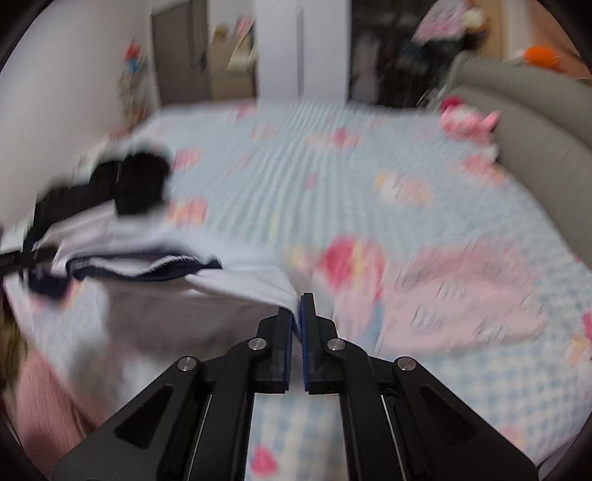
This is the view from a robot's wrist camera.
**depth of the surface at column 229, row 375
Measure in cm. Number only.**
6.0

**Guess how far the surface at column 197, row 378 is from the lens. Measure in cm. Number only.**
5.8

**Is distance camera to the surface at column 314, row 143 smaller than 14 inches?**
no

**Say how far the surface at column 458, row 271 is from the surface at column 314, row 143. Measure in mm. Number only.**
602

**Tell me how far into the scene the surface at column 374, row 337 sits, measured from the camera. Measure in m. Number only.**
0.255

